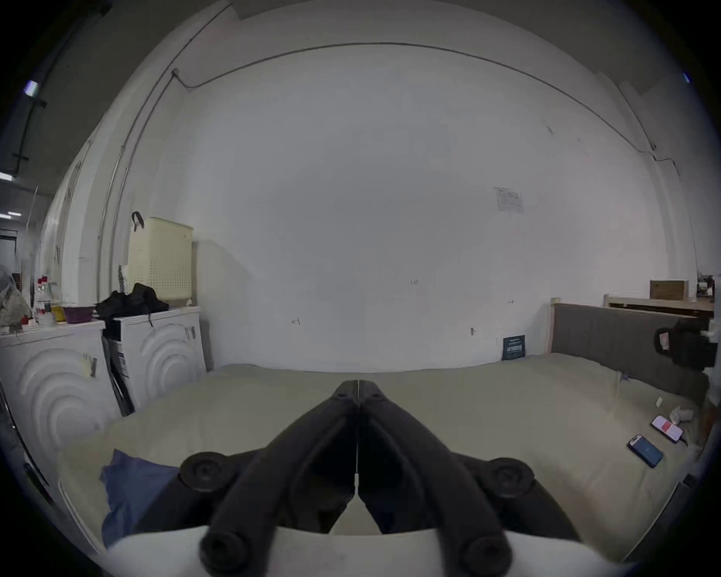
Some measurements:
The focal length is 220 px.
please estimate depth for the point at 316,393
That's 83.5 centimetres.
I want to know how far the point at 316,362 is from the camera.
115.2 centimetres or so.
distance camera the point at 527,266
The depth is 110.9 centimetres.
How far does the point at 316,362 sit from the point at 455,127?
roughly 172.8 centimetres
